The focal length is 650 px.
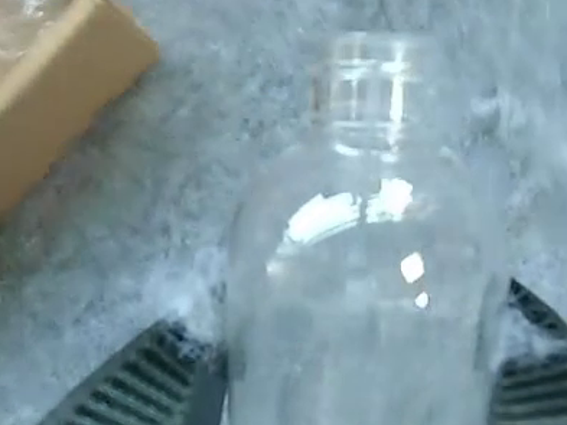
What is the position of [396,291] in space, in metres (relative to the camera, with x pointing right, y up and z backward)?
(0.017, -0.012, -0.102)

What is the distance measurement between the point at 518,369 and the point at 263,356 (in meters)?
0.040

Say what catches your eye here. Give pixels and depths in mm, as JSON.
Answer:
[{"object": "uncapped bottle", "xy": [361, 247], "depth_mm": 102}]

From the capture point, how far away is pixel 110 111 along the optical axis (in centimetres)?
20.1

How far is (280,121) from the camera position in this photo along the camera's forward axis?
190 millimetres

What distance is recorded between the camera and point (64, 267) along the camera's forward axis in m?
0.199

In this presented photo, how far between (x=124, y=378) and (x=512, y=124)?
4.92 inches

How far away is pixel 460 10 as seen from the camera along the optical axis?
0.598 ft

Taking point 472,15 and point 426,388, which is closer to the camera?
point 426,388

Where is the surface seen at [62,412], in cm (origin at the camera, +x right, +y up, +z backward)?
(-3.2, -2.9, -9.5)

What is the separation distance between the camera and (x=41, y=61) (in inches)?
6.29

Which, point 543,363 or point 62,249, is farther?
point 62,249

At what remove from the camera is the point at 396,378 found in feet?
0.338

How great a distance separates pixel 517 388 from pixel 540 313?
0.017 m

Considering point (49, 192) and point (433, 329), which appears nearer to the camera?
point (433, 329)

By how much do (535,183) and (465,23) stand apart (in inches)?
1.91

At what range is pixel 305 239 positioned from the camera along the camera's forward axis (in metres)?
0.104

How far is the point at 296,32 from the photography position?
192 mm
